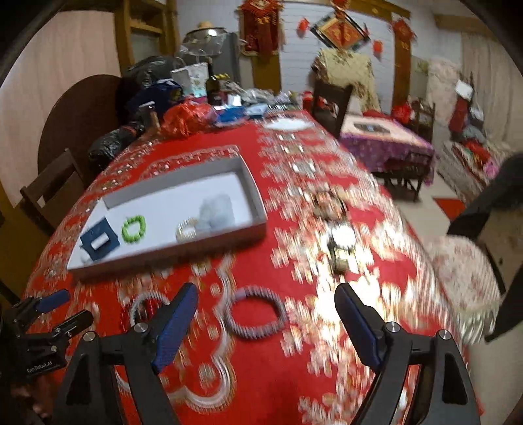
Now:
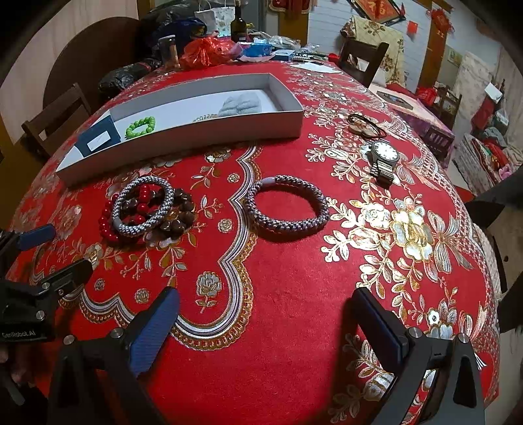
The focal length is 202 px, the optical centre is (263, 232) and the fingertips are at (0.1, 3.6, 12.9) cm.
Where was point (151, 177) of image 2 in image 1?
[153, 292]
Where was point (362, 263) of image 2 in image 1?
[313, 350]
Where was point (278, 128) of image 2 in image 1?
[247, 236]
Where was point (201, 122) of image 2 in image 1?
[183, 242]
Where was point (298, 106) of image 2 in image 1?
[263, 213]
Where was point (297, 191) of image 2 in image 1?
[263, 299]
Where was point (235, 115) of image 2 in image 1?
[210, 235]
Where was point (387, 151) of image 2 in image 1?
[346, 237]
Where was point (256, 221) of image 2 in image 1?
[234, 329]
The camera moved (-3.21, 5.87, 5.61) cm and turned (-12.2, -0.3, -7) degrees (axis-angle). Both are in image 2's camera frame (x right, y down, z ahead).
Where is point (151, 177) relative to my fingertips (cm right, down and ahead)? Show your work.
Same point in image 1: (153, 292)
Lens distortion: too large to triangulate
Depth: about 15.0 cm
Right of the camera: about -9.6 cm
Down from the camera: about -4.7 cm
Offset = (right, down, depth) - fingertips = (-9.6, -4.7, 15.0) - (0.1, 3.6, 12.9) = (-9.7, -8.3, 2.1) cm
If I closed now, would that point be between the fingertips? no
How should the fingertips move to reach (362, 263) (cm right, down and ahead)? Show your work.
Same point in image 1: (313, 350)
Lens distortion: large, but it has little effect on this depth
With the camera's turn undone = (313, 350) rotated by (12.2, 0.3, 7) degrees = (298, 303)
Disparity in x = 298 - 362 = -64 px
Pixels from centre = 298 - 263 = 35 px
Depth = (focal length * move right - pixels from centre * move ahead) / disparity = (202 * (-3.21) - 35 * 5.61) / (-64) = (-648.42 - 196.35) / (-64) = -844.77 / (-64) = 13.2 cm
Right of the camera: about 7.2 cm
Down from the camera: about 2.2 cm
Offset = (right, down, depth) - fingertips = (7.2, 2.2, 13.2) - (0.1, 3.6, 12.9) = (7.1, -1.4, 0.3) cm
If I closed now, would that point be between the fingertips? no
